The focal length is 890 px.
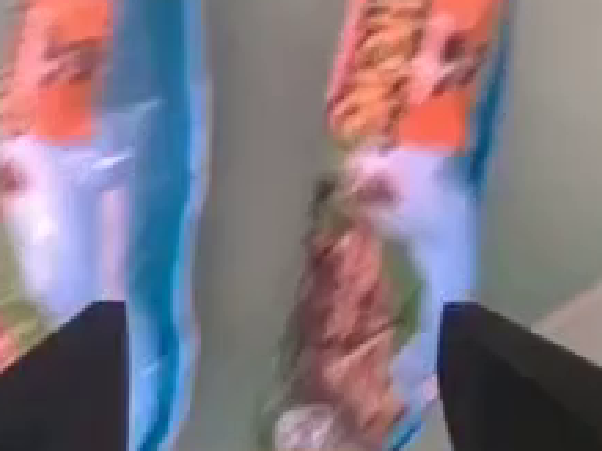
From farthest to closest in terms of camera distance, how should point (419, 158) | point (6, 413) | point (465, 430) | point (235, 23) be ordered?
point (235, 23) → point (419, 158) → point (465, 430) → point (6, 413)

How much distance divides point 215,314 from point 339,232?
0.041m

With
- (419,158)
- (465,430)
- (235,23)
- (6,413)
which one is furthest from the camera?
(235,23)

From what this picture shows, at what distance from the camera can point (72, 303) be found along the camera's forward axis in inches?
6.62

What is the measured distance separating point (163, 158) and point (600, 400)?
107mm

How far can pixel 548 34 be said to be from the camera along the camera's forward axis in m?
0.182

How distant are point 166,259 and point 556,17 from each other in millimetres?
91

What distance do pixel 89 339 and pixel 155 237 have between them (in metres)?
0.082

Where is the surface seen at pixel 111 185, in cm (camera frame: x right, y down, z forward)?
(-3.7, -0.8, 16.6)

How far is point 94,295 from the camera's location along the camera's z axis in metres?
0.169

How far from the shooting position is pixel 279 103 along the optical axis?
0.186 metres

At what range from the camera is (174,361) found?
0.179 meters

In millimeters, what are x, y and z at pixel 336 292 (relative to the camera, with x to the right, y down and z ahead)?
(6, 13, 171)

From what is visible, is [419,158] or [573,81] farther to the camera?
[573,81]

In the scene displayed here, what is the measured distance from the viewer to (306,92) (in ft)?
0.606

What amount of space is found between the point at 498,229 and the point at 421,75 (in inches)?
1.84

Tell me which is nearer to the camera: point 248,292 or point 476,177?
point 476,177

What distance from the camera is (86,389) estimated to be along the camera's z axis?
80 mm

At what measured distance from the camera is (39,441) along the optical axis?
69 millimetres

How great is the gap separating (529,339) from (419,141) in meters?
0.070

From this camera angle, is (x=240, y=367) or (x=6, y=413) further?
(x=240, y=367)

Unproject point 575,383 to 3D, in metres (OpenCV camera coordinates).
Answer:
(0.025, 0.014, 0.084)

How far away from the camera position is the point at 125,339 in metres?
0.102
